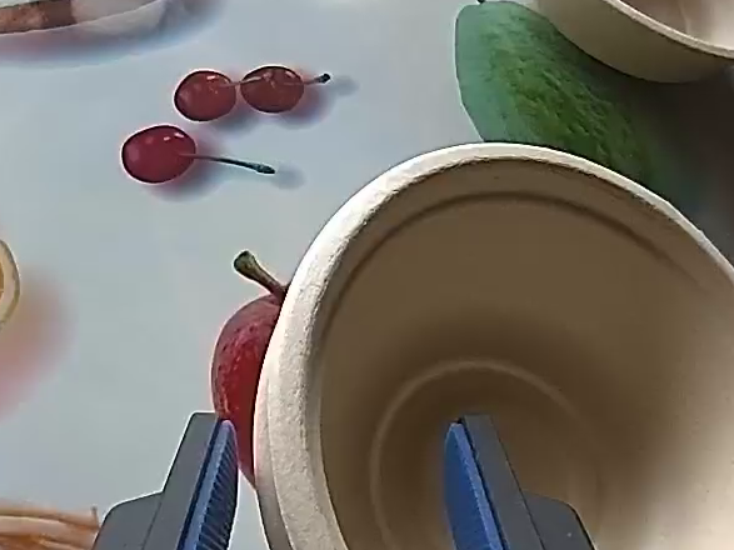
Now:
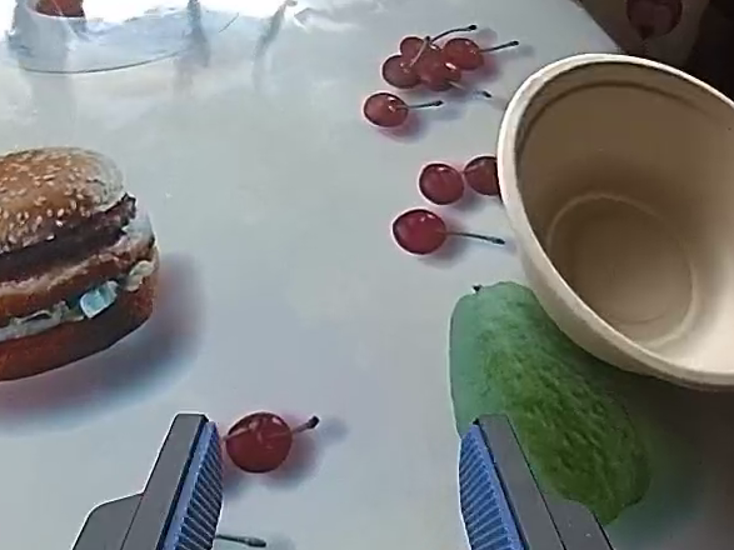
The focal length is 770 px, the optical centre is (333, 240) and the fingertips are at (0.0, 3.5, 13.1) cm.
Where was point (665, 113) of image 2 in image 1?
out of view
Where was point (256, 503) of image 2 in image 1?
[268, 135]
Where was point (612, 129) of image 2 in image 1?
out of view
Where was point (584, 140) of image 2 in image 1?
out of view
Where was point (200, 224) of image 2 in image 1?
out of view
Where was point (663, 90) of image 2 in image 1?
out of view
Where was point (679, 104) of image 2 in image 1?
out of view
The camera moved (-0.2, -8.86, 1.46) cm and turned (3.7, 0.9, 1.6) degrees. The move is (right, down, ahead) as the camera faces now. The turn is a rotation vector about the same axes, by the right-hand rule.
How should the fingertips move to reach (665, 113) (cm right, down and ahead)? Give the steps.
Same point in image 1: out of view, so can't triangulate
Depth by eye: about 27.3 cm
Right of the camera: about 12.7 cm
Down from the camera: about -4.9 cm
From the fingertips = (right, down, depth) - fingertips = (12.7, -4.9, 27.3) - (0.0, 3.5, 13.1) = (12.7, -8.4, 14.2) cm
Between the fingers? no
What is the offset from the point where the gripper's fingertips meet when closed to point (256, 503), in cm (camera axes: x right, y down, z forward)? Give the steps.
Same point in image 1: (268, 135)
Lens distortion: small
With the camera's turn undone = (268, 135) rotated by (-3.7, -0.9, -1.6) degrees = (254, 187)
Shift in y = 187 - 503 = -316 px
Pixels from centre = 187 - 240 = -53 px
Depth = (focal length * move down - pixels from centre * move ahead) / shift = (770 * (-8.86) - (-53) * 1.46) / (-316) = (-6822.2 - (-77.38)) / (-316) = -6744.82 / (-316) = 21.3 cm
Right of the camera: about -2.2 cm
Down from the camera: about 7.6 cm
From the fingertips = (right, down, depth) - fingertips = (-2.2, 7.6, 21.3) - (0.0, 3.5, 13.1) = (-2.2, 4.1, 8.2) cm
Between the fingers? no
